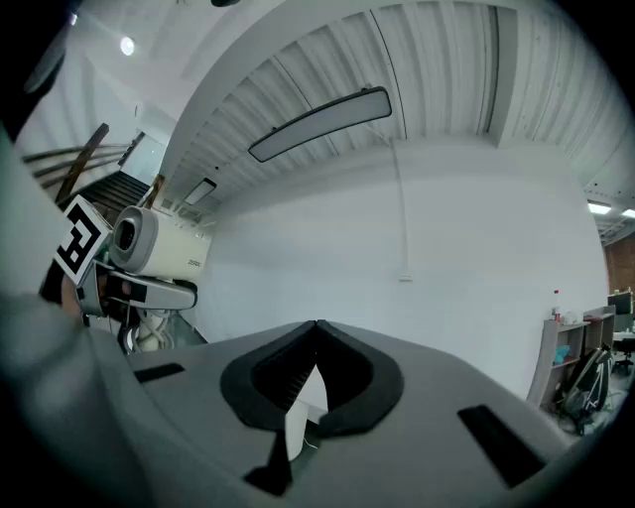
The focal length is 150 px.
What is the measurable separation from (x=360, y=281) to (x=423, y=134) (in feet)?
4.408

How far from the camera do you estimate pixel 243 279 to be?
1.505 meters

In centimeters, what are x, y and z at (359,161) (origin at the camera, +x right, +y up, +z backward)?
(37.0, 81.1, -120.4)

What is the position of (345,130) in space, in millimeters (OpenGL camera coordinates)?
(243, 1076, -1111)

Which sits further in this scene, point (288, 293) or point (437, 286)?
point (288, 293)

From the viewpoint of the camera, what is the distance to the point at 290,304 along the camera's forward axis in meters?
1.116

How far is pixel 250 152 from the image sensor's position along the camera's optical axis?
105.6 cm

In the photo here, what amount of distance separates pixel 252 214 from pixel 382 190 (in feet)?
5.064

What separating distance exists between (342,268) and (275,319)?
0.696 metres

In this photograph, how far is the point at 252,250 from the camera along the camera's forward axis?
5.155 feet

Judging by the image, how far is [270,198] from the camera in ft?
5.631

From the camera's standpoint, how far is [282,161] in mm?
1582

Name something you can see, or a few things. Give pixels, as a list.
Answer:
- dryer [159,243]

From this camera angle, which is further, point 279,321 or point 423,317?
point 279,321

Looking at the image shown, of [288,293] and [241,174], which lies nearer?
[288,293]

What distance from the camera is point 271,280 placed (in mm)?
1293

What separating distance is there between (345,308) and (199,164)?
2.551m

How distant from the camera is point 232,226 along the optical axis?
202.1cm
